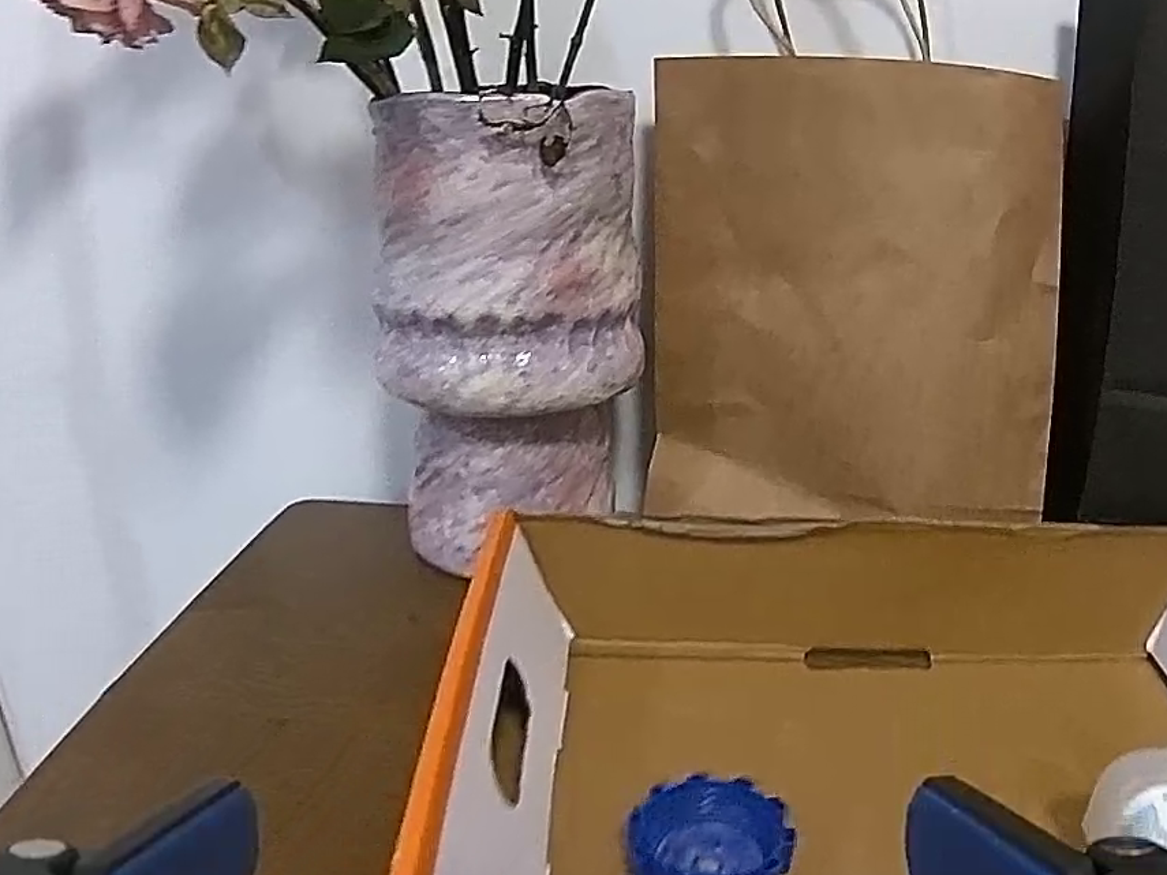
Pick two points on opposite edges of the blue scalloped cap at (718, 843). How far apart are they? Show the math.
Physical size ≈ 5.5 cm
Edges: (623, 840), (794, 847)
Size in the image = √((794 − 623)² + (847 − 840)²) = 171 px
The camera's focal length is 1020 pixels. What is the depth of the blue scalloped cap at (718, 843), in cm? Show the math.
Depth = focal length × physical size ÷ size in the image = 1020 × 5.5 ÷ 171 = 32.8 cm
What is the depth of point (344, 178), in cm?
56.4
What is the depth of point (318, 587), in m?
0.516
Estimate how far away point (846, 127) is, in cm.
45.3
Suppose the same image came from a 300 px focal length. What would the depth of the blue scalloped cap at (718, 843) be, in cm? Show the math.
Depth = focal length × physical size ÷ size in the image = 300 × 5.5 ÷ 171 = 9.6 cm
